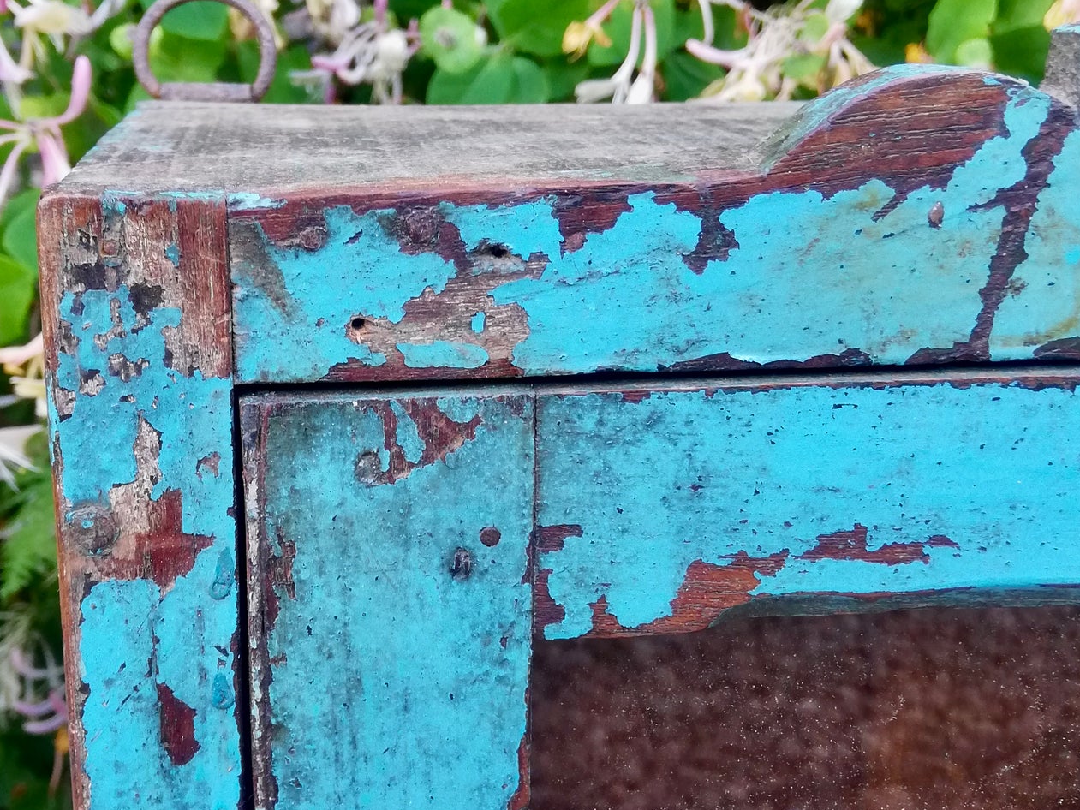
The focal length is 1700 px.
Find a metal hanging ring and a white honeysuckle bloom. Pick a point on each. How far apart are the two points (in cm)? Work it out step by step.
Metal hanging ring: pixel (205, 87), depth ≈ 42.1 cm
White honeysuckle bloom: pixel (792, 44), depth ≈ 44.5 cm
Gap across the image ≈ 15.1 cm
Depth gap = 44.5 − 42.1 = 2.4 cm
Total distance = √(gap across the image² + depth gap²) = √(15.1² + 2.4²) = 15.3 cm
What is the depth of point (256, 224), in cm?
25.9
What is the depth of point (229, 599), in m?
0.272
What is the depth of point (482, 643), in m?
0.278
